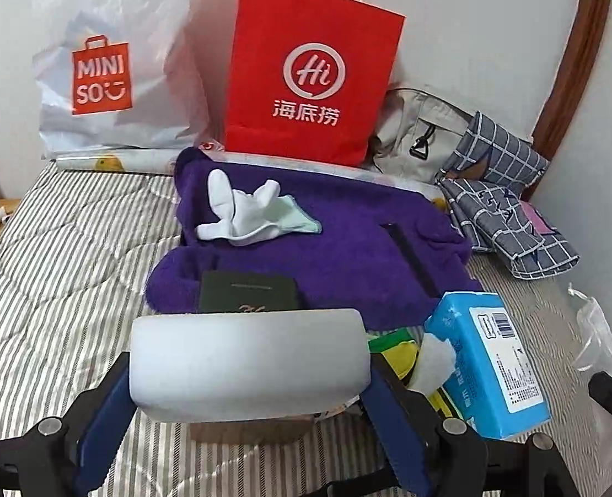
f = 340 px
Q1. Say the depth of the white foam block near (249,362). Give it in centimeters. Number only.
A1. 9.6

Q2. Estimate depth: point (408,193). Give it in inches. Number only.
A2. 19.3

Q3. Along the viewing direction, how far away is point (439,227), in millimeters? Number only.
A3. 443

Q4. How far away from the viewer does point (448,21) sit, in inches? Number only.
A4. 19.0

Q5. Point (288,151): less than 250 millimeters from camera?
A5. no

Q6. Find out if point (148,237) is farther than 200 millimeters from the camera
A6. yes

